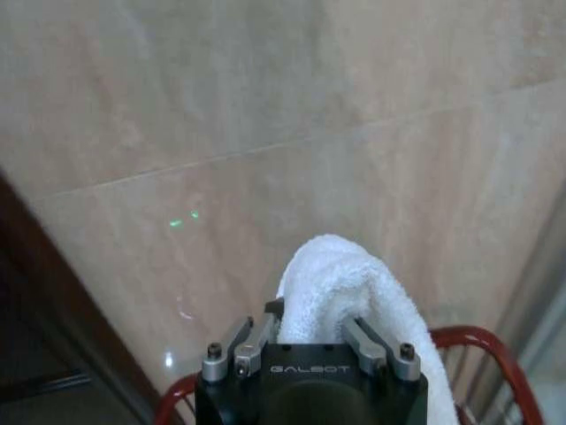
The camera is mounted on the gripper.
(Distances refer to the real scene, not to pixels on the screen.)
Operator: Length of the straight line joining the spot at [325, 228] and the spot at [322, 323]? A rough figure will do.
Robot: ~0.17 metres
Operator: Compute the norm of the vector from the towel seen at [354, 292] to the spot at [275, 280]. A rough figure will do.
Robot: ~0.19 metres
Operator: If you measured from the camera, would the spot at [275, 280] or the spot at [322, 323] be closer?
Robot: the spot at [322, 323]
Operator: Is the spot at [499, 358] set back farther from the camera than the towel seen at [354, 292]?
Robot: yes
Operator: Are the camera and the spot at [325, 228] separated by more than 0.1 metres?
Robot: yes
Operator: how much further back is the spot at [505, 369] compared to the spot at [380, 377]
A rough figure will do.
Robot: ~0.20 metres
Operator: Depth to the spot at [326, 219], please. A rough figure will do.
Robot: ~0.32 metres
